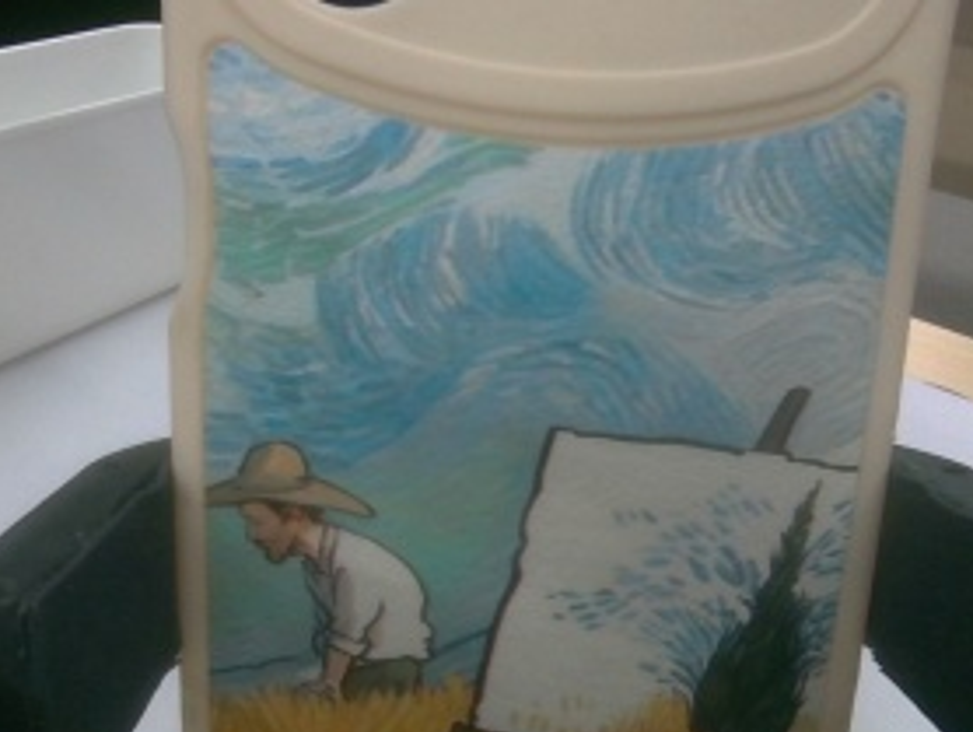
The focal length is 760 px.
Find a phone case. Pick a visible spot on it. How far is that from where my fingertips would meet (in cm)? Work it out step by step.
Where the fingertips would meet: pixel (510, 464), depth ≈ 11.2 cm
Phone case: pixel (540, 320), depth ≈ 6.9 cm
Forward = object depth - fingertip depth = 6.9 - 11.2 = -4.3 cm
Right of the fingertips ≈ -0.1 cm
Down from the fingertips ≈ -1.6 cm
Distance = sqrt(forward^2 + right^2 + down^2) = sqrt((-4.3)^2 + (-0.1)^2 + (-1.6)^2) = 4.6 cm
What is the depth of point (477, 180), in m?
0.067
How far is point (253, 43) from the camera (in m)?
0.065
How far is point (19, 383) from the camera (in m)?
0.312
